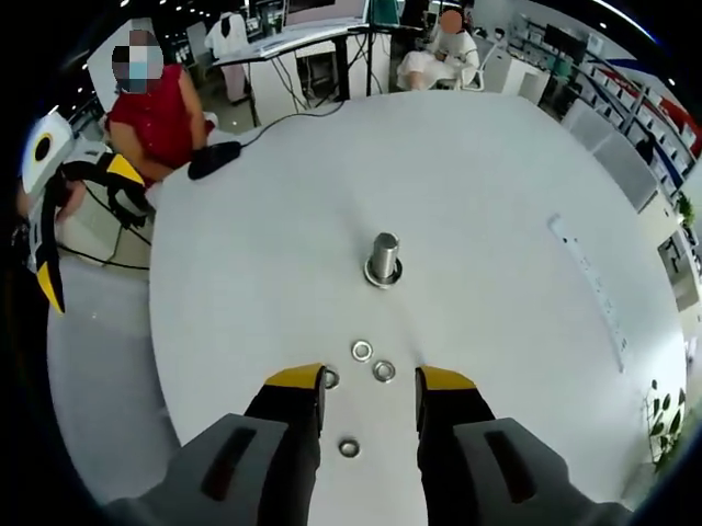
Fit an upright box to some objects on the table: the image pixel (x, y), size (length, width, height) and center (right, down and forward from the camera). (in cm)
- silver metal bolt: [383, 269]; [3.2, 2.7, 6.8]; [2.9, 0.2, 20.2] cm

